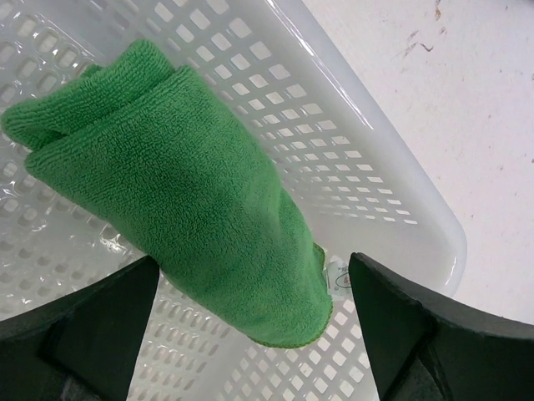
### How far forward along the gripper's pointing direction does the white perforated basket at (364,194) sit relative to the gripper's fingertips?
44 mm

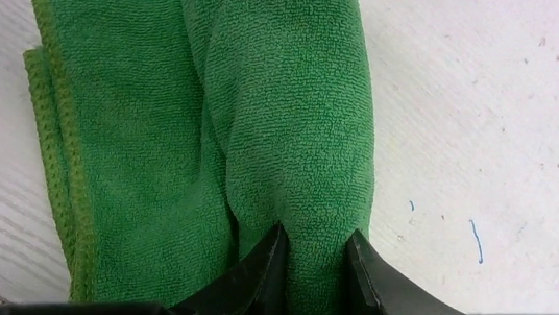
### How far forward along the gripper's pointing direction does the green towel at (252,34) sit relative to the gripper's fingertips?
44 mm

